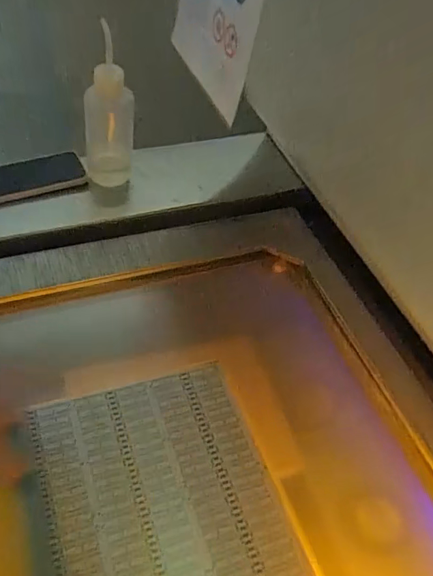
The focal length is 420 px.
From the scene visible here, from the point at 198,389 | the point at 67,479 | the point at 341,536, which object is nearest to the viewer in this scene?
the point at 67,479

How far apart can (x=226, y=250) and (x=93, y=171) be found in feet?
0.88

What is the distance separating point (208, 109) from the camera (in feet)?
2.54

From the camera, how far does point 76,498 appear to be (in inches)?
17.17

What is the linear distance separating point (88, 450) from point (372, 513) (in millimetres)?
579

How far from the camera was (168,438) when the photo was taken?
50.7 cm

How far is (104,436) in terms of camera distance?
48.9 centimetres

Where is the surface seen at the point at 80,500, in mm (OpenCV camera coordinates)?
(-158, 245, 436)

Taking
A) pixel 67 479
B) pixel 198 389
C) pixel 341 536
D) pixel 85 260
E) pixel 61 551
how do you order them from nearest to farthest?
1. pixel 61 551
2. pixel 67 479
3. pixel 198 389
4. pixel 85 260
5. pixel 341 536

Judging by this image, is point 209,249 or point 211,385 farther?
point 209,249

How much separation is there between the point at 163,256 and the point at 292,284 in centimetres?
23.5

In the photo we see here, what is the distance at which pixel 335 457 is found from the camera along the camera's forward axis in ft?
2.64

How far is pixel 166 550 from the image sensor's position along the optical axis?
430 millimetres

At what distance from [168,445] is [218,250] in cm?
32.9

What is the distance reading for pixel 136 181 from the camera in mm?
727

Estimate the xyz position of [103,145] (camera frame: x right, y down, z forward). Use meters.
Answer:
(-0.196, -0.233, 0.698)

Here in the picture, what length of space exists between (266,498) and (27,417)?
1.003 feet

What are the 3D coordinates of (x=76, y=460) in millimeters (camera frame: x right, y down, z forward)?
(-171, 209, 463)

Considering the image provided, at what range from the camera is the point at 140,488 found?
1.513 ft

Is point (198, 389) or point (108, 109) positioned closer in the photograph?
point (198, 389)

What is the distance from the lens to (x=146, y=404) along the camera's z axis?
0.53 metres

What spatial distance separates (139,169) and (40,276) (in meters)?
0.27

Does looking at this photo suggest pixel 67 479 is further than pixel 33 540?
Yes
